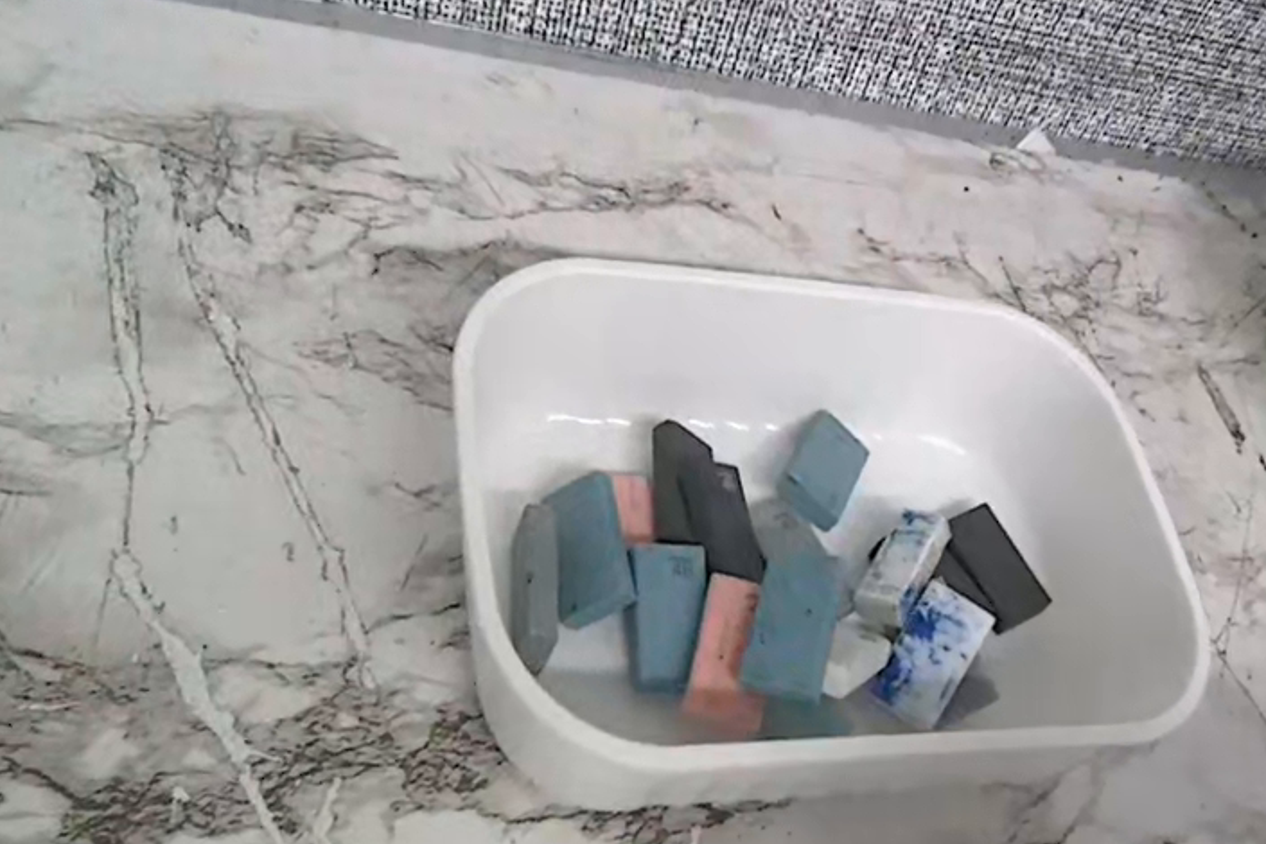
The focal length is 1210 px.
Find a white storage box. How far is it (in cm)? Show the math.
Location: (600, 345)
Endpoints: (465, 544), (1158, 494)
Size in the image = √((1158 − 465)² + (544 − 494)²) = 695 px
Real size ≈ 23.8 cm
Distance = focal length × real size / size in the image = 1210 × 23.8 / 695 = 41.4 cm
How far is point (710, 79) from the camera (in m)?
0.544
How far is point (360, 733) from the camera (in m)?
0.348
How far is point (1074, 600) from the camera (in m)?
0.446
